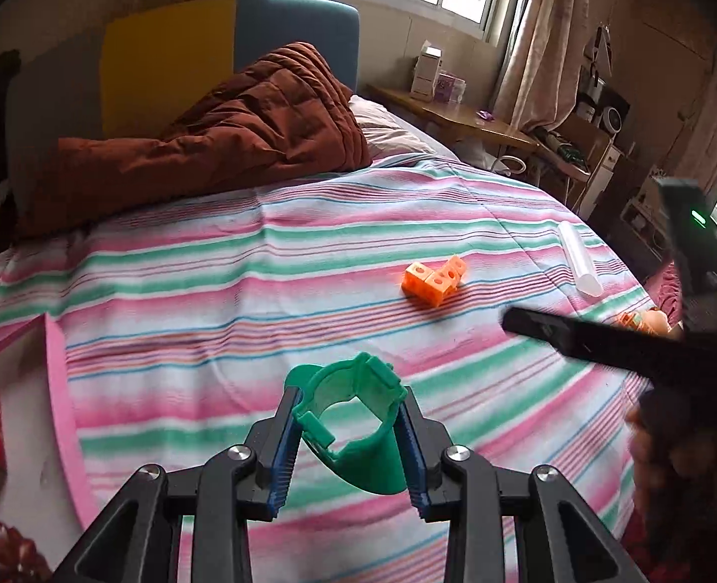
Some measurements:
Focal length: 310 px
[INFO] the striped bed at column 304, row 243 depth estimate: 28.7cm.
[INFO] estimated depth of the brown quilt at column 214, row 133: 29.7cm.
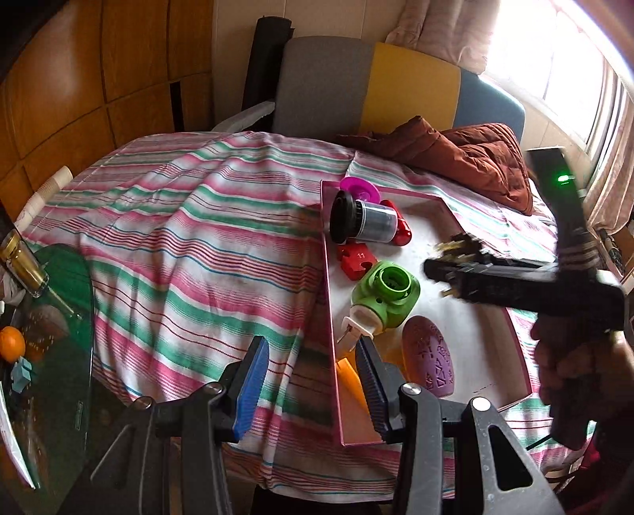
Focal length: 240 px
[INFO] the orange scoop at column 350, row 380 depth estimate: 15.6cm.
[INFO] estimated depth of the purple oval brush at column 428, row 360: 16.0cm.
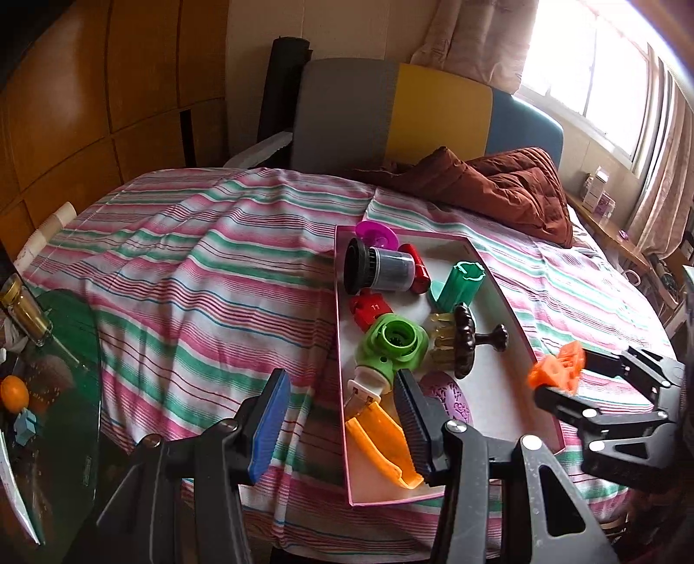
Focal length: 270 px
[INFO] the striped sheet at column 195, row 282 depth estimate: 28.0cm.
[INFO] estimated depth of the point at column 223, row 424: 7.4cm.
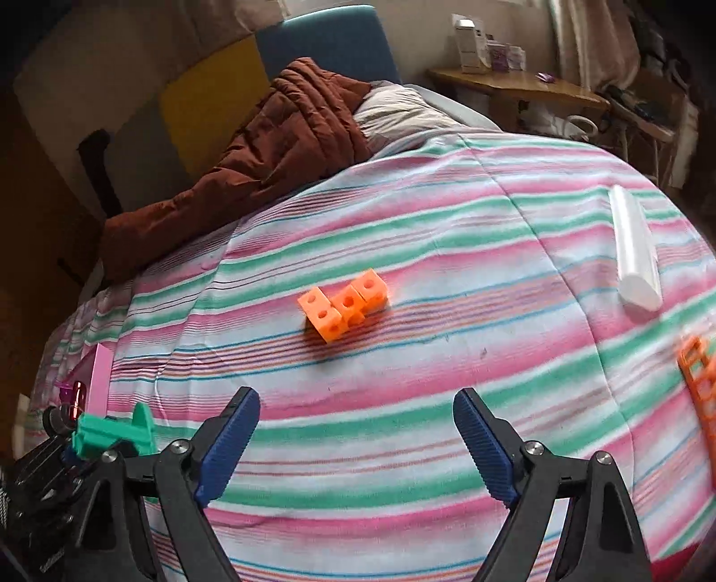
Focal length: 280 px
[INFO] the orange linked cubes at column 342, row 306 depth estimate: 19.4cm.
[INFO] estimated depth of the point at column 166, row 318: 27.3cm.
